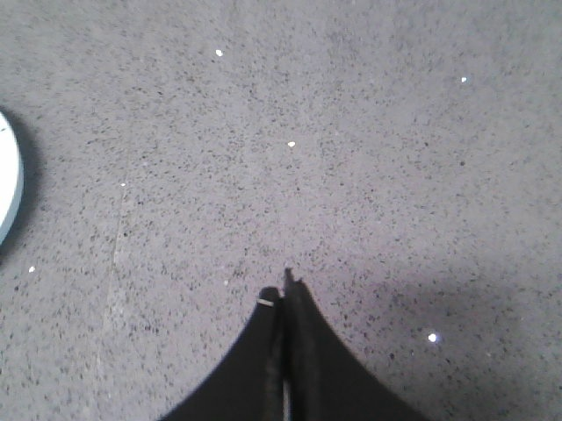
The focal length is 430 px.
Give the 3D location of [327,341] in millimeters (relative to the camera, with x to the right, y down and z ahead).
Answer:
(9, 27, 84)

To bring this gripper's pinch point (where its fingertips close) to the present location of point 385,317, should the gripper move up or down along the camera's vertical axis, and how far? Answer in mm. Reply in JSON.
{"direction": "down", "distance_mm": 38}

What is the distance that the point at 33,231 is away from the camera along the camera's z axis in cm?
30.1

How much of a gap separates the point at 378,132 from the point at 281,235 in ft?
0.349

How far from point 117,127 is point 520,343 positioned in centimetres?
30.7

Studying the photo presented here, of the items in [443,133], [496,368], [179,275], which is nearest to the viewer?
[496,368]

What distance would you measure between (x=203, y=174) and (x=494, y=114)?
21.5cm

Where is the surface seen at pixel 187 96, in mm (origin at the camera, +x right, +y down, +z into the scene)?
(-71, -82, 341)

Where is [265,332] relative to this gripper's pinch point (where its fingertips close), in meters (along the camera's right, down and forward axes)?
(-0.006, -0.005, -0.029)

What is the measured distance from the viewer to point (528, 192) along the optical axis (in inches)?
11.34

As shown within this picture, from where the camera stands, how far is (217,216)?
29.6 centimetres

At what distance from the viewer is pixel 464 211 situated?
285 mm

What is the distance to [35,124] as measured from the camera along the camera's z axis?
0.339 meters

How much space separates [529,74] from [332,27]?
0.510 feet

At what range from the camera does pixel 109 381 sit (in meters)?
0.256

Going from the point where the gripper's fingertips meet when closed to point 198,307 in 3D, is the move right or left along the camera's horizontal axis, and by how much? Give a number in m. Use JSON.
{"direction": "left", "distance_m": 0.053}

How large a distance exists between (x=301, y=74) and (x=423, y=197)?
0.136 meters

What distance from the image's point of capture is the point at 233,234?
290mm

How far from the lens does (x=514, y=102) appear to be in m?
0.318

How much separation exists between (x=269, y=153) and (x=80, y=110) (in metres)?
0.156

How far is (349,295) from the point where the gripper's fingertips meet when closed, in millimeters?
159

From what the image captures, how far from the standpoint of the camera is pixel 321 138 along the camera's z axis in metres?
0.317

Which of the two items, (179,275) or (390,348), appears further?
(179,275)

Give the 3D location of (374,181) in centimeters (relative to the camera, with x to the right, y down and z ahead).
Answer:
(6.7, -1.3, 29.9)

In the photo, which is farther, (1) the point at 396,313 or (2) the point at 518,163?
(2) the point at 518,163

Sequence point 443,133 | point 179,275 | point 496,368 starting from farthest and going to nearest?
point 443,133 > point 179,275 > point 496,368
